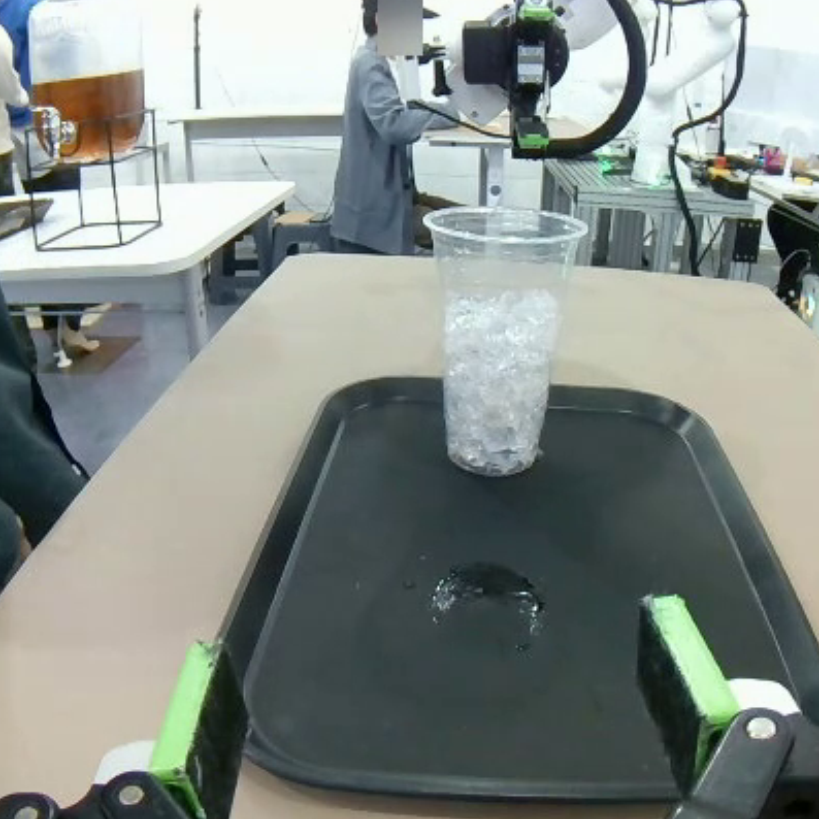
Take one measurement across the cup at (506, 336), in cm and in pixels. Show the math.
Physical size ≈ 16.1 cm
Opposite edges: (506, 209), (506, 475)
Size in pixels = 475 - 209 = 266 px
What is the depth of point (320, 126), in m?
3.330
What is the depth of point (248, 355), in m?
0.607
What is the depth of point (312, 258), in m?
0.869
